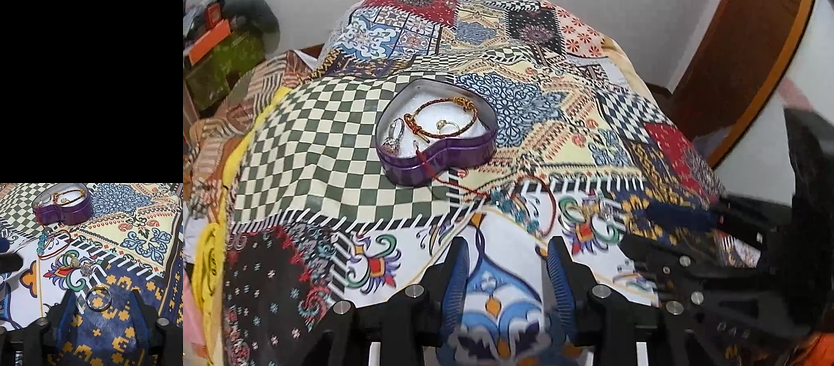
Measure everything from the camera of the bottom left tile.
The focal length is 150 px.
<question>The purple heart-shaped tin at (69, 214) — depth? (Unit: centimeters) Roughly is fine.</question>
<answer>The purple heart-shaped tin at (69, 214) is at a depth of 20 cm.</answer>
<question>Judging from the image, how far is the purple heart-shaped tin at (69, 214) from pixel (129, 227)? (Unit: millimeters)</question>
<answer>The purple heart-shaped tin at (69, 214) and pixel (129, 227) are 90 mm apart.</answer>
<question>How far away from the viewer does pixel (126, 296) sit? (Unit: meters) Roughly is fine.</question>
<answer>Pixel (126, 296) is at a depth of 0.12 m.</answer>
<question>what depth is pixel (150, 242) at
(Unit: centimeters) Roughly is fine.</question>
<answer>The camera is separated from pixel (150, 242) by 16 cm.</answer>
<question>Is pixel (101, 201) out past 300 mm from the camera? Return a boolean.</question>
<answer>false</answer>
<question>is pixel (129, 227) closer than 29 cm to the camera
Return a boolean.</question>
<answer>true</answer>
